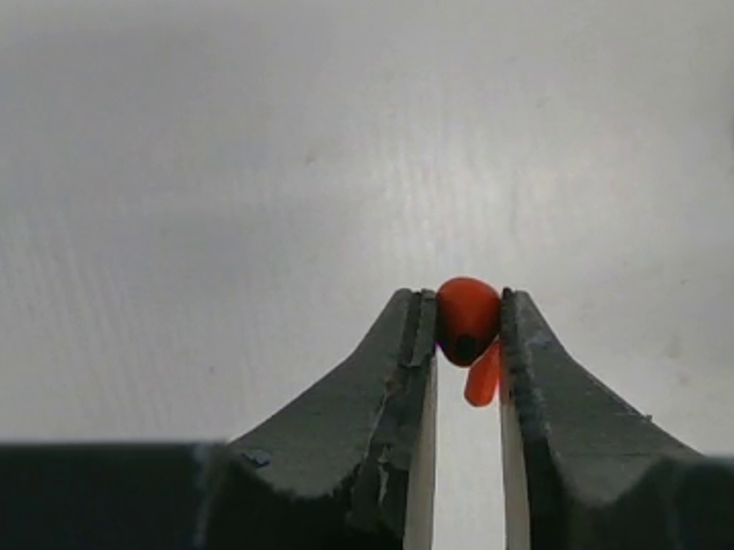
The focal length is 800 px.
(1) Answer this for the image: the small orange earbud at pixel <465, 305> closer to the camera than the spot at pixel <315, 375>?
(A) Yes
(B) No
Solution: A
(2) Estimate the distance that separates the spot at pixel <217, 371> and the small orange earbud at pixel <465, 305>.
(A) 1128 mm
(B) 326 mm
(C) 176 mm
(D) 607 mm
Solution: C
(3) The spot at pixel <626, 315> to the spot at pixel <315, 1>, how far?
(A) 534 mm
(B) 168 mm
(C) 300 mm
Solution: B
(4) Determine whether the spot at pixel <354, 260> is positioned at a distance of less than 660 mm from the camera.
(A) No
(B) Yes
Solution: B
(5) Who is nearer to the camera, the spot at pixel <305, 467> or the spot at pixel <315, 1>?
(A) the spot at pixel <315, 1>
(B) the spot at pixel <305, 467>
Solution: B
